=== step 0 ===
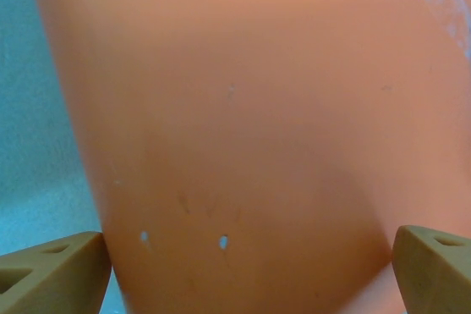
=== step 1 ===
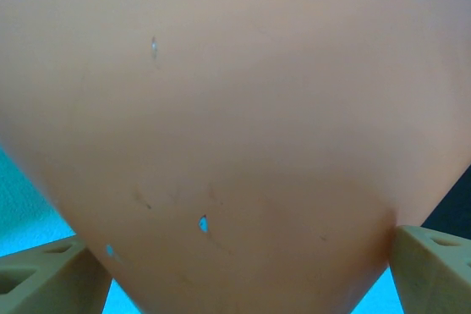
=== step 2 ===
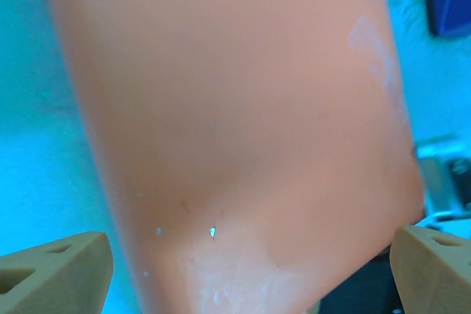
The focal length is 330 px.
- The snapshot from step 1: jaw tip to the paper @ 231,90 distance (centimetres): 4
